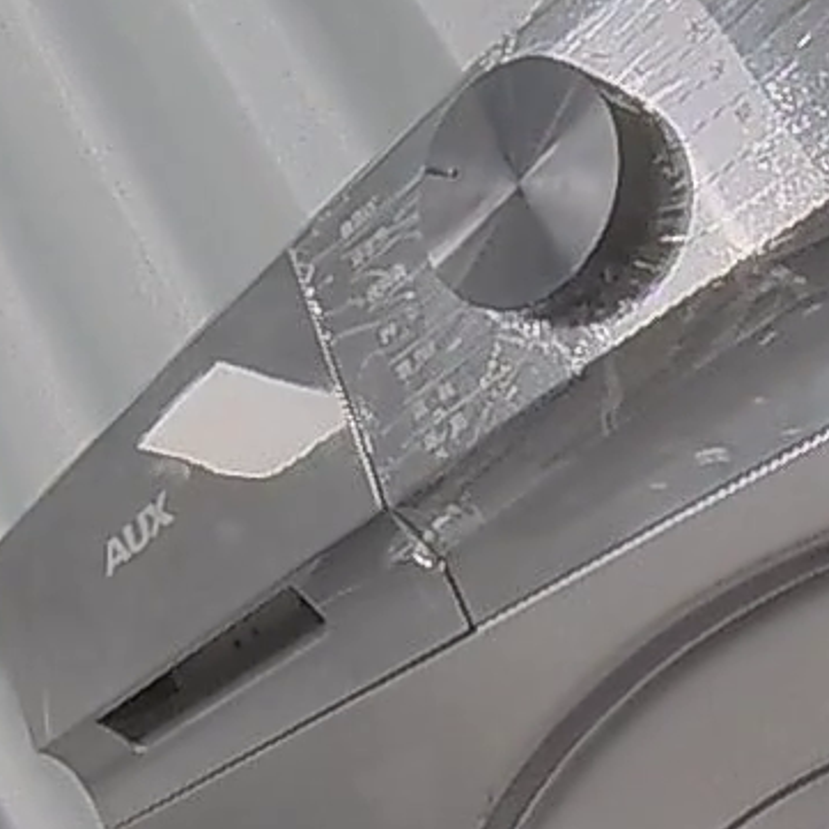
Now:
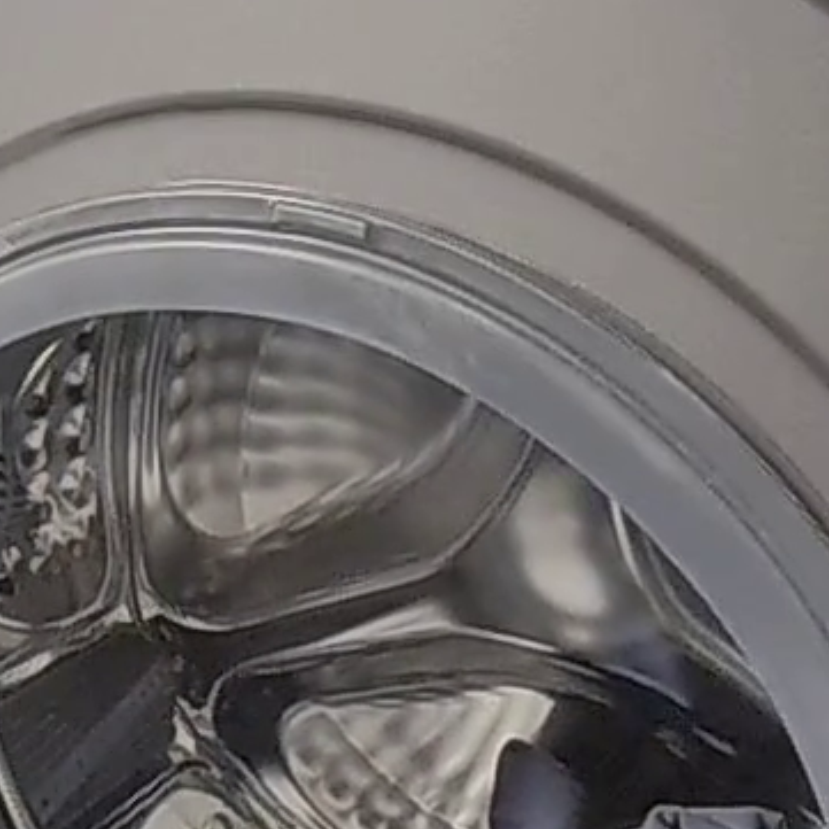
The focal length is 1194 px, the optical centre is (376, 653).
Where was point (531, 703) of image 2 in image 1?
out of view
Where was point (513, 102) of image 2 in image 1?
out of view
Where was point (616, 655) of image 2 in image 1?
out of view
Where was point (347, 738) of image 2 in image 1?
out of view
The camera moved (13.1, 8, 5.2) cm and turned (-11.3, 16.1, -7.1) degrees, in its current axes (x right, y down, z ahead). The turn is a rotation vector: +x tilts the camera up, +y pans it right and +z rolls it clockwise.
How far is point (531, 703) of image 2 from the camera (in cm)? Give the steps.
In image 1: out of view, so can't triangulate
Depth by eye ≈ 56.5 cm
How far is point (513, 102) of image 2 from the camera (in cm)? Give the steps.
In image 1: out of view, so can't triangulate
Depth by eye ≈ 18.8 cm
